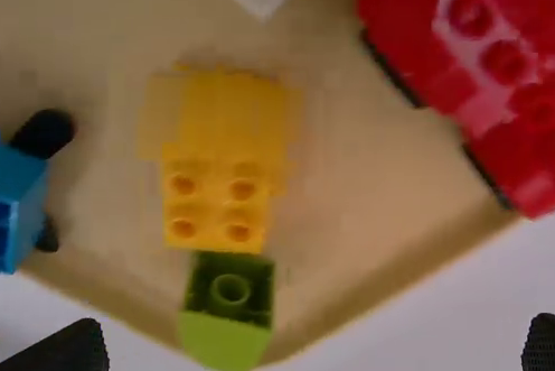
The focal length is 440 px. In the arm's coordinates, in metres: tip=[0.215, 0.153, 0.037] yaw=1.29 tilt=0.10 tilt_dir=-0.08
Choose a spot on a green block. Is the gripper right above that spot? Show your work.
Green block: at (227, 309)
Spot straight below the gripper: (312, 178)
Error right in the image ≈ -0.031 m
Error up in the image ≈ -0.038 m
Image right, in the arm's axes = (cos(yaw), sin(yaw)) = (cos(1.29), sin(1.29)) = (0.277, 0.961)
Image up, in the arm's axes = (-sin(yaw), cos(yaw)) = (-0.961, 0.277)
Move = error right × image right + error up × image up = -0.031 × (0.277, 0.961) + (-0.038) × (-0.961, 0.277) = (0.028, -0.040) m
New position = tip + move = (0.215, 0.153) + (0.028, -0.040) = (0.243, 0.113) m
Length of the move = √(0.028² + (-0.040)²) = 0.049 m
Lined up (within 0.02 m)? 0.049 ≥ 0.02, so no
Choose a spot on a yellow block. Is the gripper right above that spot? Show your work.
Yellow block: at (223, 151)
Spot straight below the gripper: (312, 178)
Error right in the image ≈ -0.026 m
Error up in the image ≈ 0.022 m
Image right, in the arm's axes = (cos(yaw), sin(yaw)) = (cos(1.29), sin(1.29)) = (0.277, 0.961)
Image up, in the arm's axes = (-sin(yaw), cos(yaw)) = (-0.961, 0.277)
Move = error right × image right + error up × image up = -0.026 × (0.277, 0.961) + 0.022 × (-0.961, 0.277) = (-0.028, -0.019) m
New position = tip + move = (0.215, 0.153) + (-0.028, -0.019) = (0.187, 0.134) m
Length of the move = √((-0.028)² + (-0.019)²) = 0.034 m
Lined up (within 0.02 m)? 0.034 ≥ 0.02, so no
